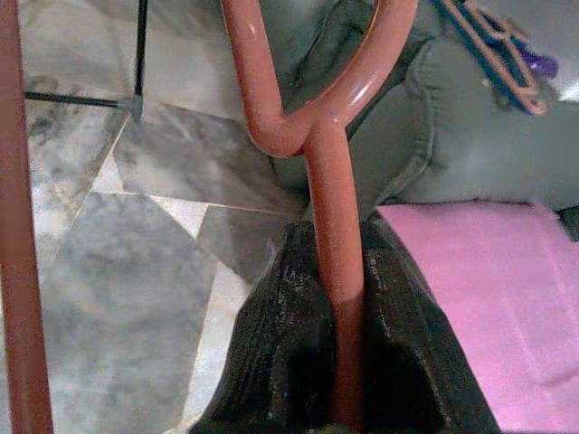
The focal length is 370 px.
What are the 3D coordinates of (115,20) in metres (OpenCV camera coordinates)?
(-0.505, -0.563, 1.065)

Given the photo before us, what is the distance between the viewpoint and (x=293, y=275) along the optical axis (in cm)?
7.2

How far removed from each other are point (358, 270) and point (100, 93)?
1.036m

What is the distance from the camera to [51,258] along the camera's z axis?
0.702 m

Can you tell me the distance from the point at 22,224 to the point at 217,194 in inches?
32.20

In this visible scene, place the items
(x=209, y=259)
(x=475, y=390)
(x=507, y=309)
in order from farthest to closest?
(x=209, y=259) > (x=507, y=309) > (x=475, y=390)

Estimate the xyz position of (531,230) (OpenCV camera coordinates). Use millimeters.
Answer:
(412, 28, 622)

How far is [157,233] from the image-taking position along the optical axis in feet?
2.679

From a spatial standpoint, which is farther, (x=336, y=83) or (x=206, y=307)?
(x=206, y=307)

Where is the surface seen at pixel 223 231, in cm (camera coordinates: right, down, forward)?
(-15.9, 4.4, 88.9)

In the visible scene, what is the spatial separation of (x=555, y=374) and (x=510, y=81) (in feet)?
1.360

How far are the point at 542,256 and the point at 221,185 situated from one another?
0.700 meters

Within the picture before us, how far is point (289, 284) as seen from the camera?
2.79 inches

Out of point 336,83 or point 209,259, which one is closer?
point 336,83

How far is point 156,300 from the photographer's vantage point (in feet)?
2.458

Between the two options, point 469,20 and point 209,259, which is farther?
point 209,259

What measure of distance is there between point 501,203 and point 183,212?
2.160 feet

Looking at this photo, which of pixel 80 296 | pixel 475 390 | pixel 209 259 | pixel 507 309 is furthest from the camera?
pixel 209 259

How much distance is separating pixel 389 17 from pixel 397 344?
0.062m

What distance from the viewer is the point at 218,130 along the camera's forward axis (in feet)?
3.397

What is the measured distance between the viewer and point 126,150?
2.888ft

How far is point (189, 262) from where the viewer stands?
2.685 ft

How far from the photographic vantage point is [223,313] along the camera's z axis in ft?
2.621
